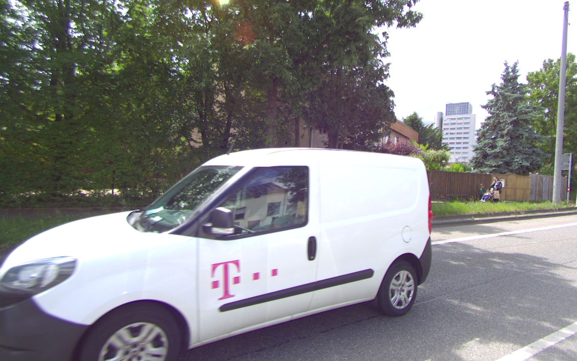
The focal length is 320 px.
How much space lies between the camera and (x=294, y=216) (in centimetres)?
276

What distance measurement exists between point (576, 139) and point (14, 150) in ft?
117

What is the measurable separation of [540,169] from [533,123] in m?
5.56

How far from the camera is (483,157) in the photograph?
25.9 m

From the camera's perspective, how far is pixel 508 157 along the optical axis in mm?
24654

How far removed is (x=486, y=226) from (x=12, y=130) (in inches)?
566

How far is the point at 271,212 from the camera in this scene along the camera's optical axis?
289cm

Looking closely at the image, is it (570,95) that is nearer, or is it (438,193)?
(438,193)

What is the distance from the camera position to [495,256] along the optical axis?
21.5 ft

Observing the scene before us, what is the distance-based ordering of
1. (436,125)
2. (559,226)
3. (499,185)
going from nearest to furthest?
(559,226) → (499,185) → (436,125)

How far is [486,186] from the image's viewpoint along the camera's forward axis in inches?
711

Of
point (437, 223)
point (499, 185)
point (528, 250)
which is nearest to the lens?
point (437, 223)

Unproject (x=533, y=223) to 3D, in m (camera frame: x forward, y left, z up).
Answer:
(11.90, -9.04, -1.53)

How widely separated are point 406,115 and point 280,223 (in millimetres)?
40459

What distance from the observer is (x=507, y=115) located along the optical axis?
25091 millimetres

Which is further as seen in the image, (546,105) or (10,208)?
(546,105)

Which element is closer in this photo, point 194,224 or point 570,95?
point 194,224

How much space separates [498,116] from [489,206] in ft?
51.4

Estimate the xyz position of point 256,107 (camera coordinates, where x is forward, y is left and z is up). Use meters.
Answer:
(12.48, 1.22, 2.69)

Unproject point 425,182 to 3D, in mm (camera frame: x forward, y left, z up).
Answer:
(3897, -1660, -19)

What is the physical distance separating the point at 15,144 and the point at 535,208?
69.6 feet

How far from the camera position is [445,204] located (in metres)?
4.07

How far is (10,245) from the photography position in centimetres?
535
